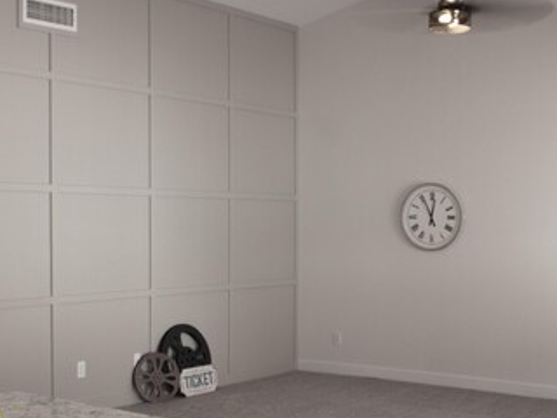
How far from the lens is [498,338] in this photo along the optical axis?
306 inches

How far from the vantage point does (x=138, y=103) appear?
7045 mm

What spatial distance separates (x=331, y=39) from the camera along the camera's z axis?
8.62m

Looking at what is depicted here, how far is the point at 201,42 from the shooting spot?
7.64 metres

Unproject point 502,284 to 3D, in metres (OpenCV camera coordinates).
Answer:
(1.84, 0.63, 7.76)

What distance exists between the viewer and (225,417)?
658 centimetres

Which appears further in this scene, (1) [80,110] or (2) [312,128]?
(2) [312,128]

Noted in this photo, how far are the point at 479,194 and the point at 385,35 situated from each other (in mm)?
1654

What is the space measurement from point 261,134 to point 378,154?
106 cm

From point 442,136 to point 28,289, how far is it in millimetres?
3817

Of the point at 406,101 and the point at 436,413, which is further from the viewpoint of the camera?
the point at 406,101

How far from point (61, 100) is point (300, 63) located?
298cm

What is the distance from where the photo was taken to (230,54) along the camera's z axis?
7.96 m

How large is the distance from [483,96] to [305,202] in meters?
1.90

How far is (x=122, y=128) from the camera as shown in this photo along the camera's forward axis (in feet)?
22.6

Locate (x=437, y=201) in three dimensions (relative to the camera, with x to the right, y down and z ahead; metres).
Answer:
(1.36, -0.06, 8.07)

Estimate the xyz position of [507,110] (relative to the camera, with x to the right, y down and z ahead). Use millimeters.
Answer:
(1862, -796, 7764)

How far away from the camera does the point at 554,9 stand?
749 centimetres

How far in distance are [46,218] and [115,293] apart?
0.86 meters

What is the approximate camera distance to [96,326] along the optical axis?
666cm

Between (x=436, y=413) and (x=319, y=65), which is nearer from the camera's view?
(x=436, y=413)
